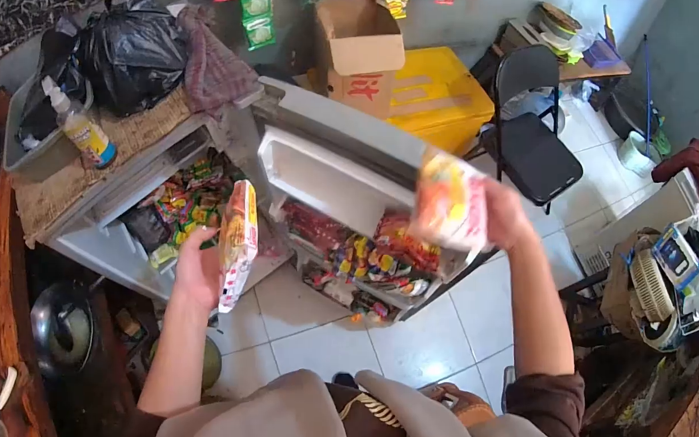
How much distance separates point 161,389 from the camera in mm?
346

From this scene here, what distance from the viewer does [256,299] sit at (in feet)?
4.821

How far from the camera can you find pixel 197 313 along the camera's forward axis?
1.252 ft

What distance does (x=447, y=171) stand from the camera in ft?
1.383

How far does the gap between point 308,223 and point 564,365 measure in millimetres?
590

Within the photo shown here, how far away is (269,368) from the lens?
4.420 feet

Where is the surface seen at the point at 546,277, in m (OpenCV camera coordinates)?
(0.247, 0.069, 0.384)

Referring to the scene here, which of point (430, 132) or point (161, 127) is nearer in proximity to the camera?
point (161, 127)

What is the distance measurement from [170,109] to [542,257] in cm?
62.8

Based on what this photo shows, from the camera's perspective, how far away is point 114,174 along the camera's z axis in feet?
1.660

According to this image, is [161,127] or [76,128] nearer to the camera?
[76,128]

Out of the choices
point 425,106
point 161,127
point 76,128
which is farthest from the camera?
point 425,106

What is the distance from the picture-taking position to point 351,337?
57.88 inches

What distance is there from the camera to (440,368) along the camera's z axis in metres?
1.419

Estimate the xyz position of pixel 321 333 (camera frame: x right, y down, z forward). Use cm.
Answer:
(-11.9, 50.2, 147.9)

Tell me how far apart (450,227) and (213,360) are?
117.5 centimetres

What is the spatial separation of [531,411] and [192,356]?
408 mm

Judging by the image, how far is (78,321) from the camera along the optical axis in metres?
0.820

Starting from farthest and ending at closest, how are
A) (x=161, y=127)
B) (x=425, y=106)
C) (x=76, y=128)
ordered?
(x=425, y=106), (x=161, y=127), (x=76, y=128)

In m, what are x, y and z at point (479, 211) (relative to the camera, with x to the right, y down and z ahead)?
(0.160, -0.010, 0.411)

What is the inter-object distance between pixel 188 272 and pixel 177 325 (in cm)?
6.6

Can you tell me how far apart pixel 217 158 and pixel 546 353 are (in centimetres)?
107.0
